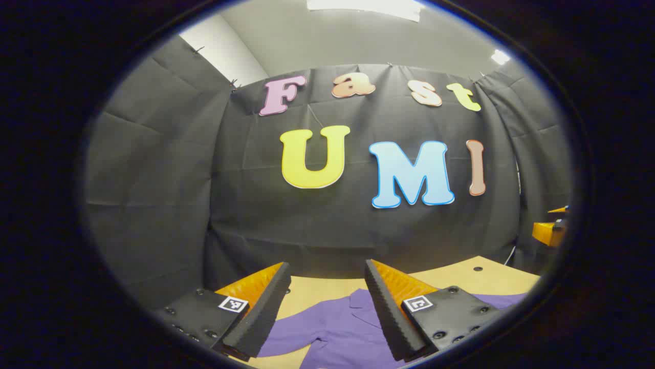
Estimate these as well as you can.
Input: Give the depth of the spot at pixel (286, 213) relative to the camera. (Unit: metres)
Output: It's 0.738 m away.
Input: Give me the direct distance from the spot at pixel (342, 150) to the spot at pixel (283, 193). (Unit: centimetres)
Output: Somewhere around 36.1 cm.
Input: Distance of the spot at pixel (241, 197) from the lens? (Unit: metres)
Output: Somewhere near 0.795 m.
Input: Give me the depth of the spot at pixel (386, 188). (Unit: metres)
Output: It's roughly 0.670 m from the lens.
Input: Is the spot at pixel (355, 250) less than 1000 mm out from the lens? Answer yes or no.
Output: Yes
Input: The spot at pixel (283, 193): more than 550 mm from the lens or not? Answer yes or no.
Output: Yes
